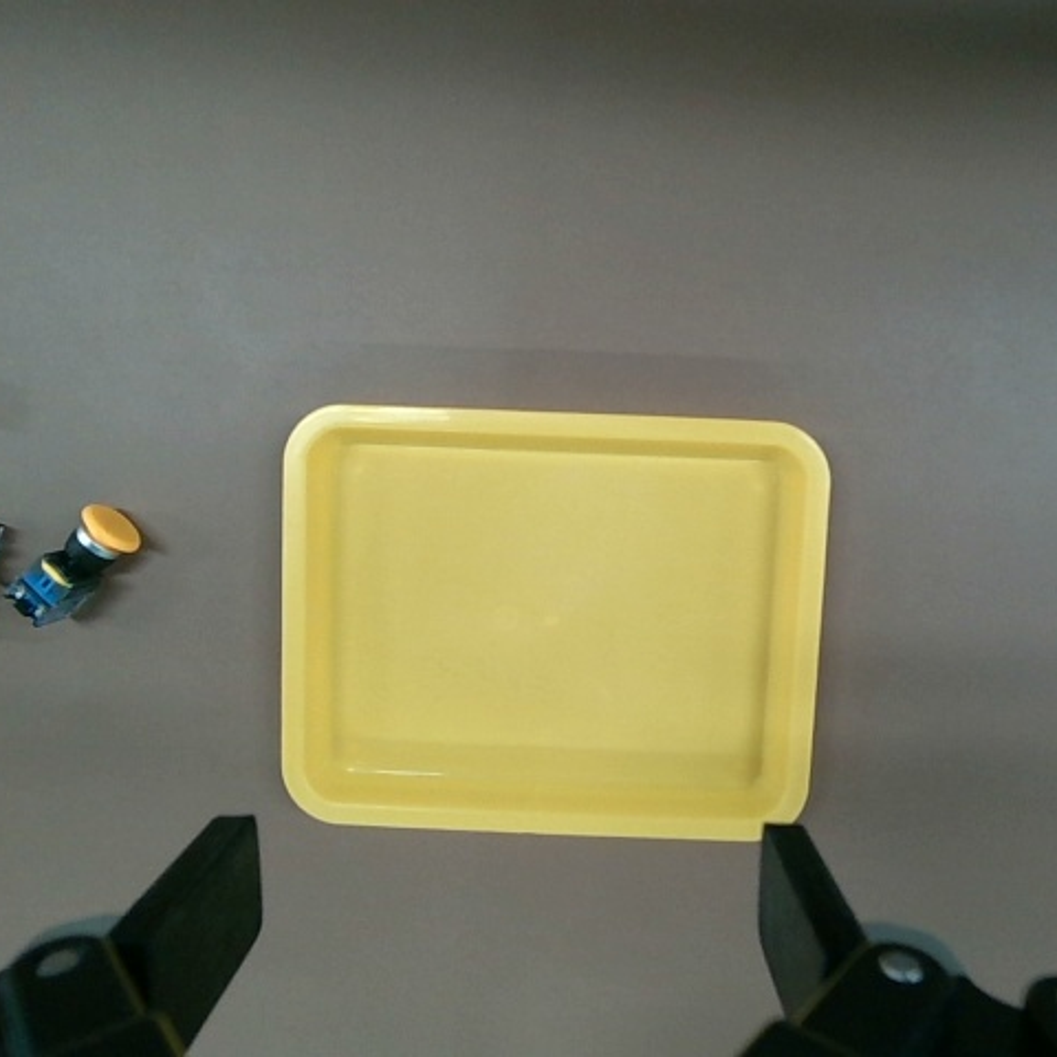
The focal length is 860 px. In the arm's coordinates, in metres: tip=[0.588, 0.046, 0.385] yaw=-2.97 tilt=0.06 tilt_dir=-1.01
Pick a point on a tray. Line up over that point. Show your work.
Tray: pixel (553, 615)
Where the gripper would land: (567, 586)
Error right in the image: about -0.008 m
Error up in the image: about -0.019 m
Image right, in the arm's axes = (cos(yaw), sin(yaw)) = (cos(-2.97), sin(-2.97)) = (-0.985, -0.171)
Image up, in the arm's axes = (-sin(yaw), cos(yaw)) = (0.171, -0.985)
Move = error right * image right + error up * image up = -0.008 * (-0.985, -0.171) + (-0.019) * (0.171, -0.985) = (0.005, 0.020) m
Goal = tip + move = (0.588, 0.046) + (0.005, 0.020) = (0.593, 0.066) m
Length of the move = sqrt(0.005^2 + 0.020^2) = 0.021 m
Already lined up (within 0.02 m)? 0.021 >= 0.02, so no
